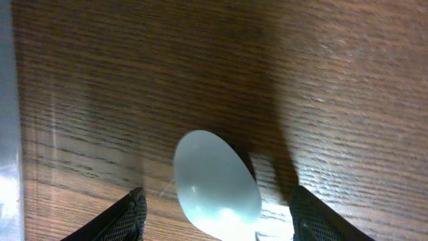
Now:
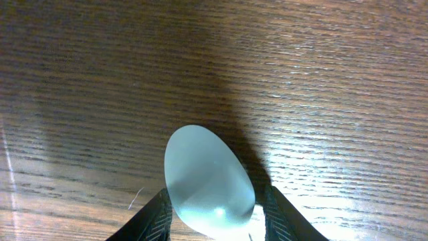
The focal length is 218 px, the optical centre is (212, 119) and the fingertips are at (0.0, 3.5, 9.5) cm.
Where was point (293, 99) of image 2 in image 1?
[338, 105]
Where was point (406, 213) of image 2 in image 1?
out of view
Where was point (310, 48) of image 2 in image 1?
[363, 56]
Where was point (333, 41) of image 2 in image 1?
[388, 51]
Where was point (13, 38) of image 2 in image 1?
[74, 22]
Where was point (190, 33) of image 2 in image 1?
[244, 30]
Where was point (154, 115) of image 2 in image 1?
[198, 107]
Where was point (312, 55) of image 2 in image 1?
[364, 63]
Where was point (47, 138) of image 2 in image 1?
[92, 120]
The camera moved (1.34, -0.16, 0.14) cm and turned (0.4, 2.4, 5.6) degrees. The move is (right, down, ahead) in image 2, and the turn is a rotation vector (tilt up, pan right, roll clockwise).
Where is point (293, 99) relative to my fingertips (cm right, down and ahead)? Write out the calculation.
In image 1: (338, 105)
Lens distortion: small
Corrected for the turn = (338, 105) rotated by (-0.4, -2.4, -5.6) degrees = (324, 95)
Disparity in x = 324 − 293 = 31 px
Pixels from centre = 324 − 212 = 112 px
Depth = (focal length × move right − pixels from centre × move ahead) ÷ disparity = (218 × 1.34 − 112 × 0.14) ÷ 31 = (292.12 − 15.68) ÷ 31 = 276.44 ÷ 31 = 8.9 cm
Right of the camera = (x − centre x) × depth ÷ focal length = (293 − 212) × 8.9 ÷ 218 = 3.3 cm
Down from the camera = (y − centre y) × depth ÷ focal length = (99 − 119) × 8.9 ÷ 218 = -0.8 cm
Offset = (right, down, depth) − fingertips = (3.3, -0.8, 8.9) − (0.0, 3.5, 9.5) = (3.3, -4.3, -0.6) cm
Is that point where the fingertips would close? no
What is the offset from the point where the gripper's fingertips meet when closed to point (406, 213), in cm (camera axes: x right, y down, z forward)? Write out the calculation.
In image 1: out of view, so can't triangulate
Depth ≈ 10.2 cm
Right of the camera = (x − centre x) × depth ÷ focal length = (406 − 212) × 10.2 ÷ 218 = 9.1 cm
Down from the camera = (y − centre y) × depth ÷ focal length = (213 − 119) × 10.2 ÷ 218 = 4.4 cm
Offset = (right, down, depth) − fingertips = (9.1, 4.4, 10.2) − (0.0, 3.5, 9.5) = (9.1, 0.9, 0.7) cm
Is that point where the fingertips would close? no
